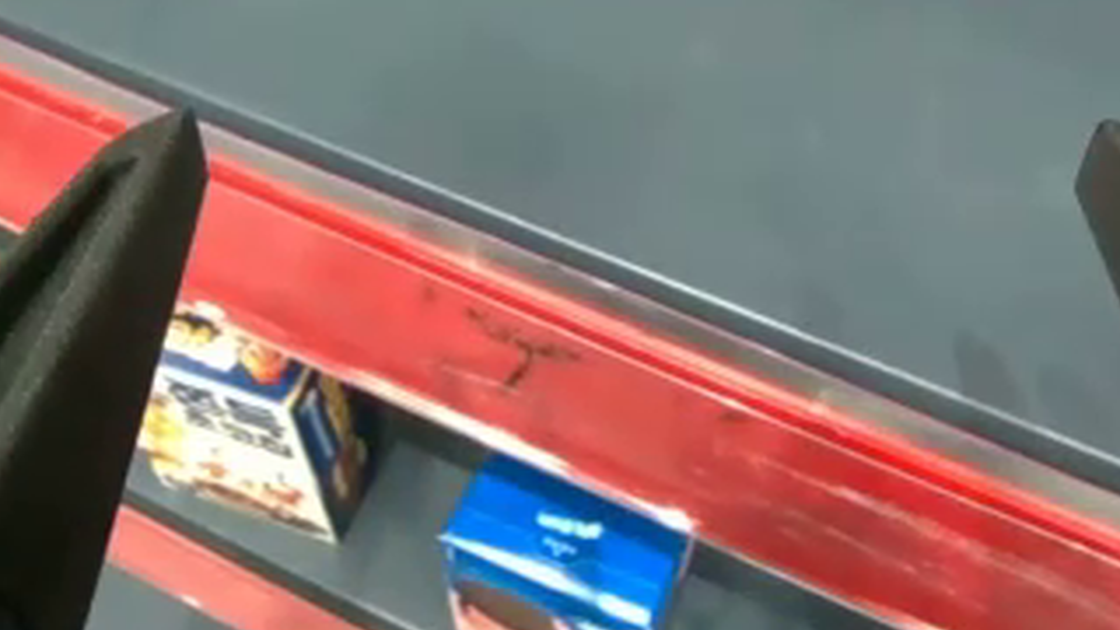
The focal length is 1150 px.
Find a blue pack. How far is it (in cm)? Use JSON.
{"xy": [561, 558], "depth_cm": 45.9}
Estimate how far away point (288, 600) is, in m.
0.573
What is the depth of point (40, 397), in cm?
8.4
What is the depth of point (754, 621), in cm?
55.1
